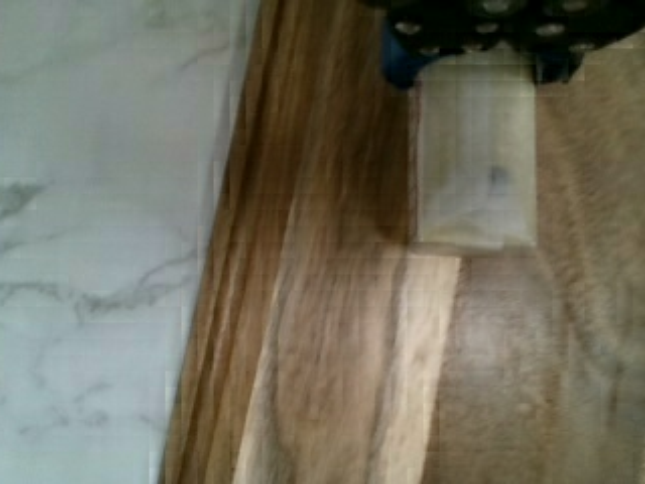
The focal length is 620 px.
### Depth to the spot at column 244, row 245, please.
about 0.227 metres

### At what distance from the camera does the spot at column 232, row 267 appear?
about 0.227 metres

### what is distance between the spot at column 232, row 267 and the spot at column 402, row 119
about 0.082 metres

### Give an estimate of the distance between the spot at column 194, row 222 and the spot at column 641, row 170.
about 0.167 metres

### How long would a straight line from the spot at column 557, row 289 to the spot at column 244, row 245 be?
about 0.113 metres

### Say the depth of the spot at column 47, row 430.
about 0.246 metres

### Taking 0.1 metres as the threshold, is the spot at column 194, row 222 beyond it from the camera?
yes

